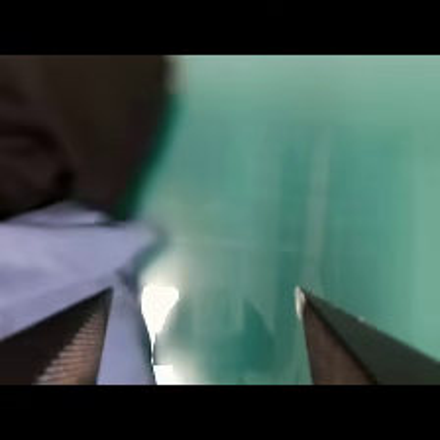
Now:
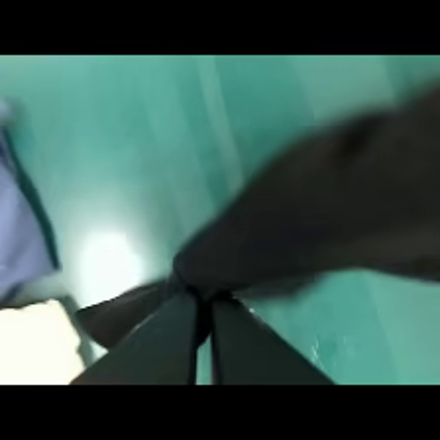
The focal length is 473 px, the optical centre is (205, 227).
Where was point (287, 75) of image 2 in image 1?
out of view
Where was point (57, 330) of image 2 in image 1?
out of view
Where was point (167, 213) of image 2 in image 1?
out of view
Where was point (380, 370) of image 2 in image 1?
out of view
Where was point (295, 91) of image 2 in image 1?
out of view
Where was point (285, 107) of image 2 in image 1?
out of view
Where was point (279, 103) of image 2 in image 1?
out of view
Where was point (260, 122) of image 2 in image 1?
out of view
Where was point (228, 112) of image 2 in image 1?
out of view
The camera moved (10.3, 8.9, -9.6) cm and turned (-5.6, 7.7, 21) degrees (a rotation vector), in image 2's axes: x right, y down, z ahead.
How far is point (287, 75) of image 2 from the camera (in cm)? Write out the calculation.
In image 1: out of view, so can't triangulate
Depth by eye ≈ 40.9 cm
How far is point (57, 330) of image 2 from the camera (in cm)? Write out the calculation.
In image 1: out of view, so can't triangulate
Depth by eye ≈ 36.3 cm
